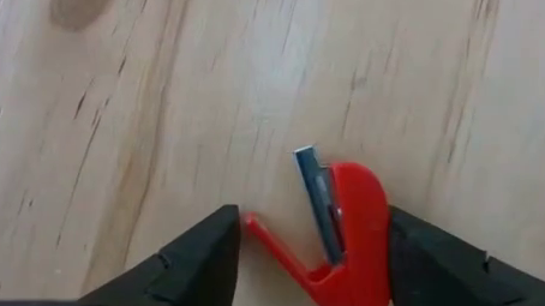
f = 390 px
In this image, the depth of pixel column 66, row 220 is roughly eleven centimetres.
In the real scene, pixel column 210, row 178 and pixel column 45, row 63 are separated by six centimetres, point to point.
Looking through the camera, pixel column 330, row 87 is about eleven centimetres away.
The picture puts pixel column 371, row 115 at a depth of twelve centimetres.
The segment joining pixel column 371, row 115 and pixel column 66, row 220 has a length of nine centimetres.
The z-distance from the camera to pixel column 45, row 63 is eleven centimetres.
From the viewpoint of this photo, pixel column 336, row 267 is ten centimetres away.
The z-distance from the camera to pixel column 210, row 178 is eleven centimetres.
